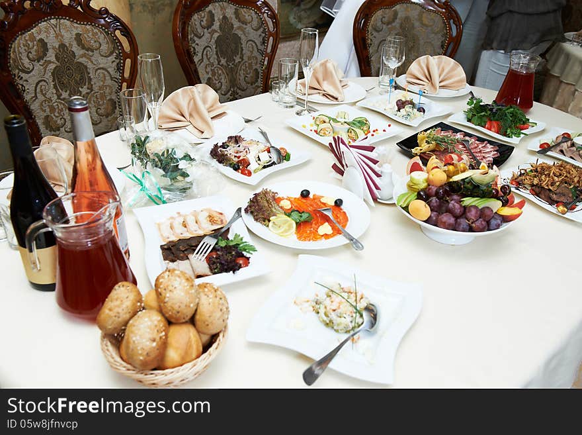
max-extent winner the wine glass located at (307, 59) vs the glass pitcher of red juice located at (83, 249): wine glass
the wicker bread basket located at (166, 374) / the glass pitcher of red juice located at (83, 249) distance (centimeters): 24.7
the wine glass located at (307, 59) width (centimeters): 4.8
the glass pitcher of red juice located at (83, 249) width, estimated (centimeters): 14.0
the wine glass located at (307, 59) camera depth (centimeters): 197.2
